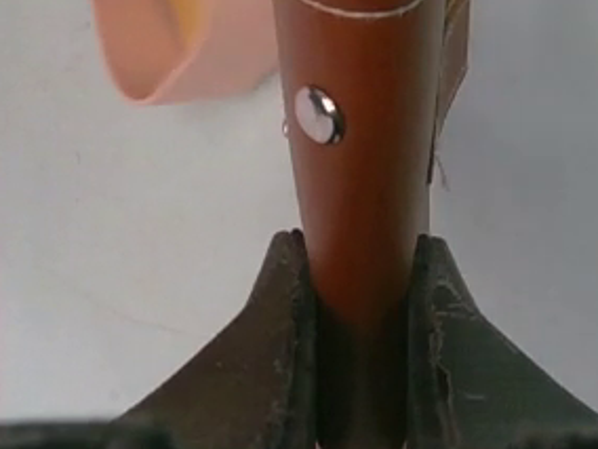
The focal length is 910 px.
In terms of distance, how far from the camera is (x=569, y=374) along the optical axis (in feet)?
0.733

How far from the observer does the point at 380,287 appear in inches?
4.38

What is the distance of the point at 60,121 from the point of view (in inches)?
20.92

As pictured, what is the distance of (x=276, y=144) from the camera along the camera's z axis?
0.329 meters

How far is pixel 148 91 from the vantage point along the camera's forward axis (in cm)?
33.0

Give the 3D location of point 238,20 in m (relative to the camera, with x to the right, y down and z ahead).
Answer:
(-0.018, -0.063, 0.277)

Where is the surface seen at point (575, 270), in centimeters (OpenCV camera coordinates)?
(6.8, 1.1, 21.7)

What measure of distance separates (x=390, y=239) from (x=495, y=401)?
0.092 feet

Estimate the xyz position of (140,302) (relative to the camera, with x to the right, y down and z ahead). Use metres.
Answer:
(-0.077, 0.037, 0.459)

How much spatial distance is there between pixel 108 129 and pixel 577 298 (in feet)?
1.006

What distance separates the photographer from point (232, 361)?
93mm

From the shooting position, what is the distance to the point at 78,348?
555 mm

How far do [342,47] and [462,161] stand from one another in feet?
0.548

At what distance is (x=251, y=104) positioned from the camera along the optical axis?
341mm

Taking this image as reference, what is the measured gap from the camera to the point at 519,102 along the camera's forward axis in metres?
0.224

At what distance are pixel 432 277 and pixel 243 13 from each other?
0.178 meters
